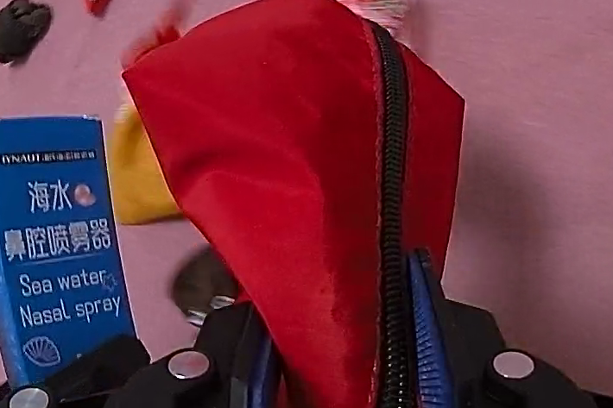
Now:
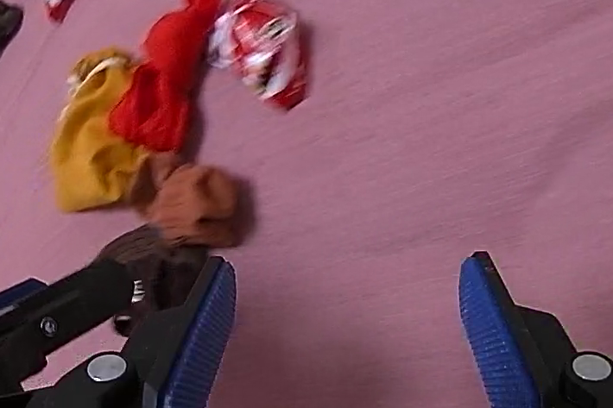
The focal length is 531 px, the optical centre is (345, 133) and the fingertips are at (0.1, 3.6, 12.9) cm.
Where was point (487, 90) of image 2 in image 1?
out of view
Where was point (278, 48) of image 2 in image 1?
[398, 20]
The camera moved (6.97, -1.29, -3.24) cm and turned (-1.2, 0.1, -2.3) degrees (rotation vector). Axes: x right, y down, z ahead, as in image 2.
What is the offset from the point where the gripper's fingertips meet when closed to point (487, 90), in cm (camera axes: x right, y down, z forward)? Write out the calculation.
Match in image 1: out of view, so can't triangulate
Estimated depth: about 28.3 cm
Right of the camera: about 7.8 cm
Down from the camera: about -2.4 cm
From the fingertips = (right, down, depth) - fingertips = (7.8, -2.4, 28.3) - (0.1, 3.6, 12.9) = (7.7, -6.0, 15.4) cm
Between the fingers? no
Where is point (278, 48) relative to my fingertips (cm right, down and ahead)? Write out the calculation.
Match in image 1: (398, 20)
Lens distortion: small
Without the rotation = (398, 20) rotated by (1.2, -0.1, 2.3) degrees = (402, 11)
Disparity in x = 402 - 278 = 124 px
Pixels from centre = 402 - 345 = 57 px
Depth = (focal length * move right - pixels from centre * move ahead) / disparity = (531 * 6.97 - 57 * (-3.24)) / 124 = (3701.07 - (-184.68)) / 124 = 3885.75 / 124 = 31.3 cm
Right of the camera = (x - centre x) * depth / focal length = (278 - 345) * 31.3 / 531 = -3.9 cm
Down from the camera = (y - centre y) * depth / focal length = (48 - 133) * 31.3 / 531 = -5.0 cm
From the fingertips = (right, down, depth) - fingertips = (-3.9, -5.0, 31.3) - (0.1, 3.6, 12.9) = (-4.0, -8.6, 18.4) cm
Between the fingers? no
